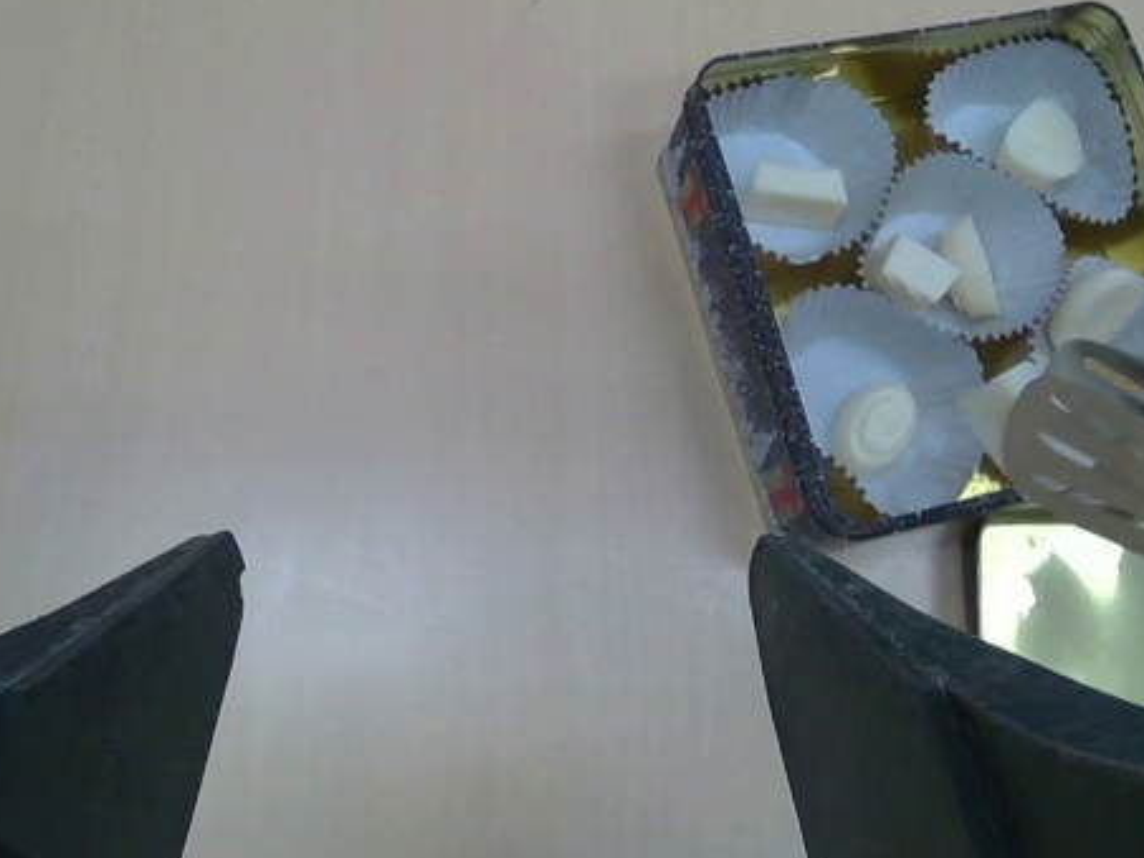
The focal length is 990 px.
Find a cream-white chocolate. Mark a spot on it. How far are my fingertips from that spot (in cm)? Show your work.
Where the fingertips would meet: at (494, 555), depth ~ 14.9 cm
Cream-white chocolate: at (871, 431), depth ~ 34.8 cm
Ahead = object depth - fingertip depth = 34.8 - 14.9 = 19.9 cm
Right of the fingertips ~ 12.5 cm
Down from the fingertips ~ -2.2 cm
Total distance = sqrt(ahead**2 + right**2 + down**2) = sqrt(19.9**2 + 12.5**2 + (-2.2)**2) = 23.6 cm
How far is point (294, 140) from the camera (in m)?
0.371
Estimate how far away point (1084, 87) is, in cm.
37.5
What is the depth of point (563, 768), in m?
0.327
